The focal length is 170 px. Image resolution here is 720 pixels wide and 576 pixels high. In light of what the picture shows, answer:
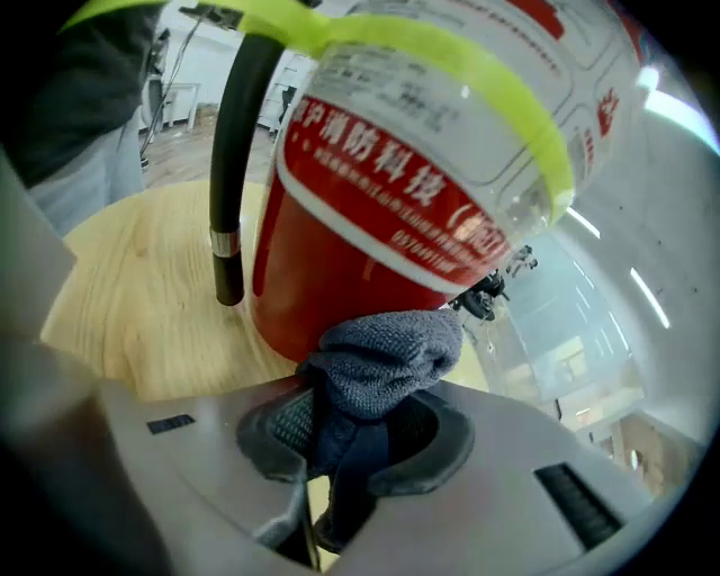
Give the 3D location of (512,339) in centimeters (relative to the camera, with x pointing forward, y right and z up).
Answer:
(294.2, 348.3, -119.9)

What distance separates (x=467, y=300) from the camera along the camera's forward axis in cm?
114.7

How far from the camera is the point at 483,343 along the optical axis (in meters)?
1.936

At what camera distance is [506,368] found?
1.981 meters

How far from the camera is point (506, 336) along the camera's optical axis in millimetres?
2752

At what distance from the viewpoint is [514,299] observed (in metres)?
3.719

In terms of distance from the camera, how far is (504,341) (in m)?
2.517

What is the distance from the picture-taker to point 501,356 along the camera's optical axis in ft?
6.855

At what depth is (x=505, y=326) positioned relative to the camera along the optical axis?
3052 millimetres

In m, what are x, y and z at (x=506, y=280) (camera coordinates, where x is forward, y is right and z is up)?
(4.088, 4.431, 0.154)

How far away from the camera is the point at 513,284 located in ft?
12.693
